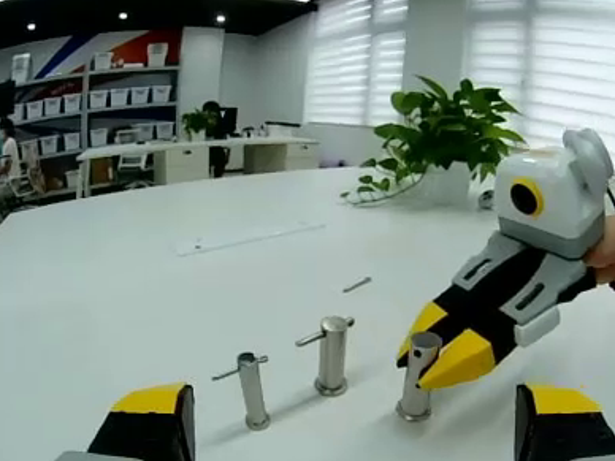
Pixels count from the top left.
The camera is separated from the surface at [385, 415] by 21.8 cm.
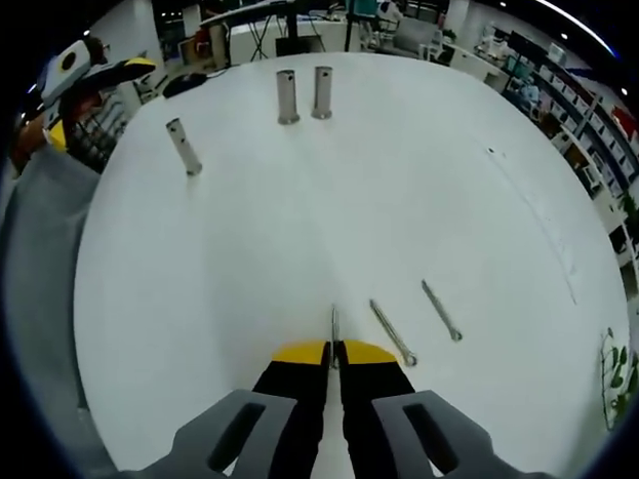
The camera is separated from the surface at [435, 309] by 12.9 cm.
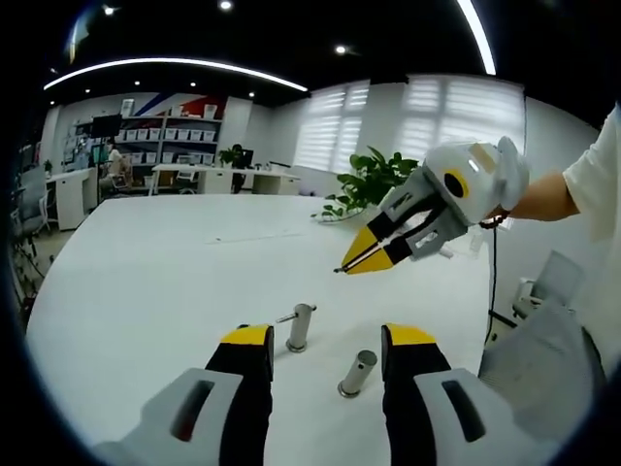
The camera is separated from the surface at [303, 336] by 21.8 cm.
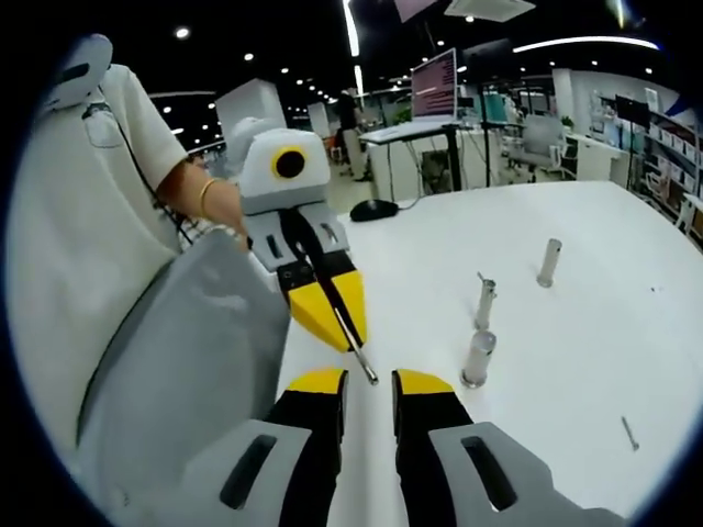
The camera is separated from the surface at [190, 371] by 17.8 cm.
